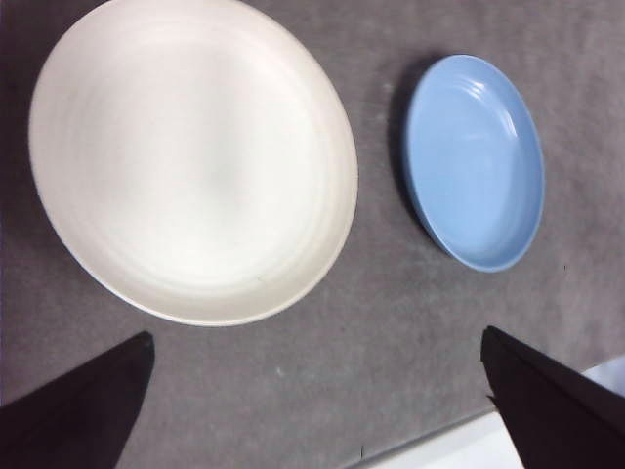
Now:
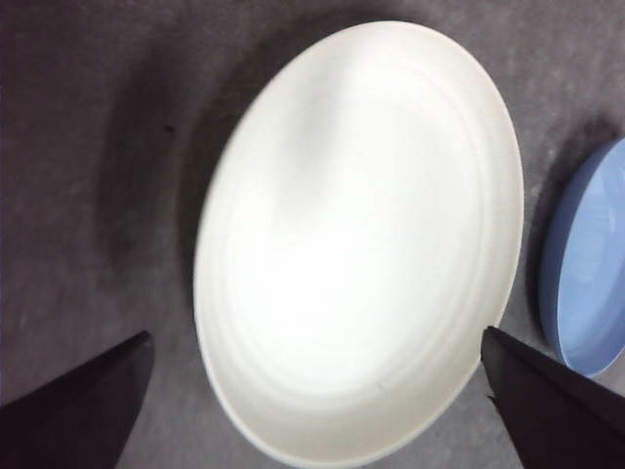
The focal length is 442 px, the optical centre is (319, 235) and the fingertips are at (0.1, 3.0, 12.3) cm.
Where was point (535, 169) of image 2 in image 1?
[374, 100]
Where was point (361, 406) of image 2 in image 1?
[244, 294]
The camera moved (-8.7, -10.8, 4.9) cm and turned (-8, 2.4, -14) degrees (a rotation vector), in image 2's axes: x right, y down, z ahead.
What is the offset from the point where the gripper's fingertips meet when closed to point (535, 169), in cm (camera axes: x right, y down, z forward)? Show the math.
Match in image 1: (374, 100)
Lens distortion: small
With the camera's turn undone = (374, 100) rotated by (8, -2.4, 14) degrees = (398, 47)
Shift in x = 398 - 535 = -137 px
Pixels from centre = 398 - 319 = 79 px
Depth = (focal length * move right - pixels from centre * move ahead) / shift = (442 * (-8.7) - 79 * 4.9) / (-137) = (-3845.4 - 387.1) / (-137) = -4232.5 / (-137) = 30.9 cm
Right of the camera ~ 15.0 cm
Down from the camera ~ -4.5 cm
Offset = (right, down, depth) - fingertips = (15.0, -4.5, 30.9) - (0.1, 3.0, 12.3) = (14.9, -7.5, 18.6) cm
Between the fingers? no
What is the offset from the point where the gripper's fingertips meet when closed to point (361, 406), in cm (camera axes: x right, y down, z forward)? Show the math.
Match in image 1: (244, 294)
Lens distortion: small
With the camera's turn undone = (244, 294) rotated by (8, -2.4, 14) degrees = (221, 211)
Shift in y = 211 - 406 = -195 px
Pixels from centre = 211 - 235 = -24 px
Depth = (focal length * move down - pixels from centre * move ahead) / shift = (442 * (-10.8) - (-24) * 4.9) / (-195) = (-4773.6 - (-117.6)) / (-195) = -4656 / (-195) = 23.9 cm
Right of the camera = (x - centre x) * depth / focal length = (361 - 319) * 23.9 / 442 = 2.3 cm
Down from the camera = (y - centre y) * depth / focal length = (406 - 235) * 23.9 / 442 = 9.2 cm
Offset = (right, down, depth) - fingertips = (2.3, 9.2, 23.9) - (0.1, 3.0, 12.3) = (2.2, 6.2, 11.6) cm
Between the fingers? no
